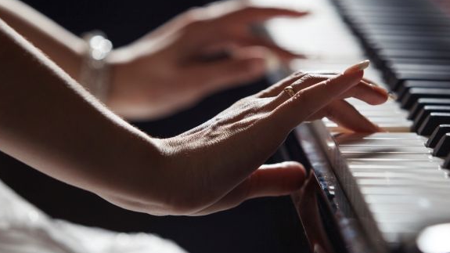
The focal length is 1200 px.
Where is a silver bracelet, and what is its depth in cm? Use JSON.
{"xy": [96, 64], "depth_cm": 96.9}
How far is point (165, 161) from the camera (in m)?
0.613
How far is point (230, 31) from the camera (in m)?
0.971
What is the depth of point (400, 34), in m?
0.864
